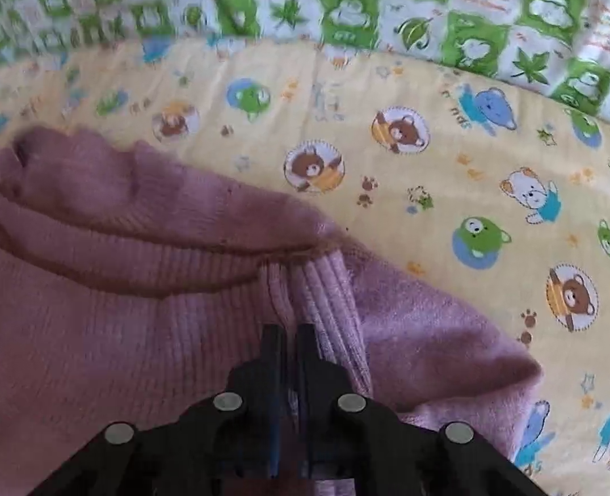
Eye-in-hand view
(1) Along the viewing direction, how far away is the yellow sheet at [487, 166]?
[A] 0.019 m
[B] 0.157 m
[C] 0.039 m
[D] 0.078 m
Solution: B
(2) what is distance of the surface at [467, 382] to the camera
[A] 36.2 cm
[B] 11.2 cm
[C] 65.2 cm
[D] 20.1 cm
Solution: B
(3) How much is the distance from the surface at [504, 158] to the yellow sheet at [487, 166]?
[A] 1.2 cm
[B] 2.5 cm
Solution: A
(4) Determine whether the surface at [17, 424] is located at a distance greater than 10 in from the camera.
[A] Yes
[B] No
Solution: B
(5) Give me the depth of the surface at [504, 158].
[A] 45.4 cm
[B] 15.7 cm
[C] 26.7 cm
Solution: B
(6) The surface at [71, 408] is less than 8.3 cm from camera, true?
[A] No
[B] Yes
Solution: A
